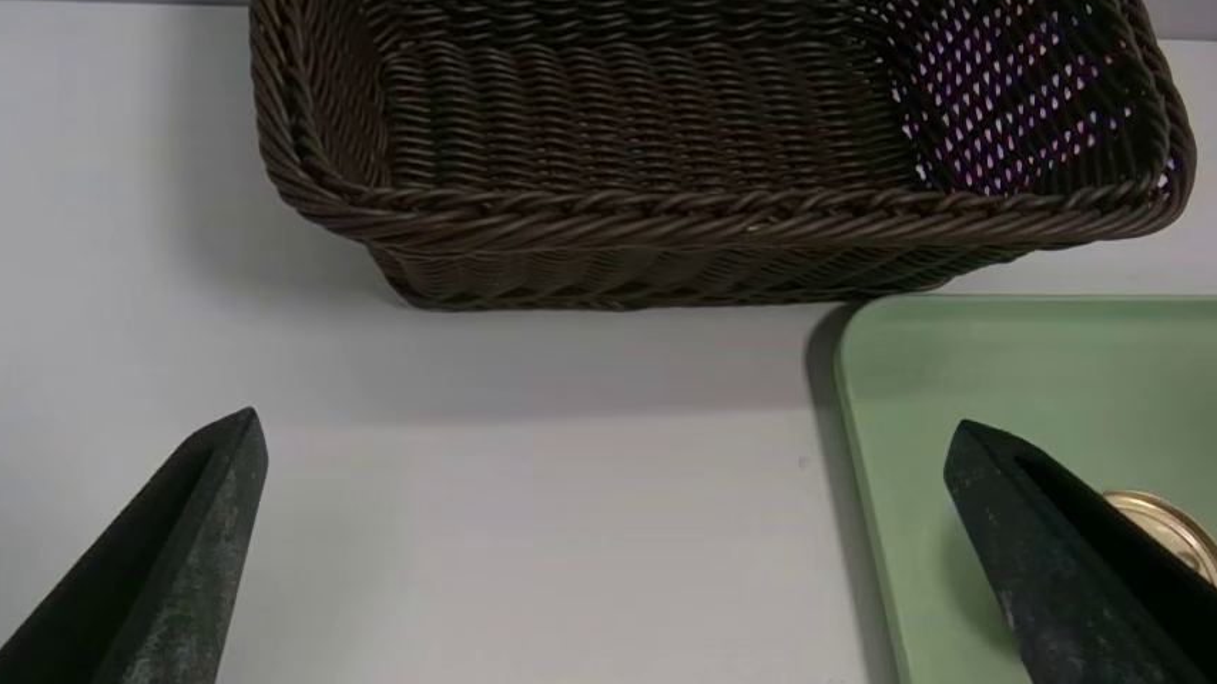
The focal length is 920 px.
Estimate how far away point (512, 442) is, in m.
0.340
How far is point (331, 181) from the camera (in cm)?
26.0
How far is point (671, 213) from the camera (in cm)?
26.9
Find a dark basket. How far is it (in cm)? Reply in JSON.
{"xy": [599, 130], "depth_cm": 39.8}
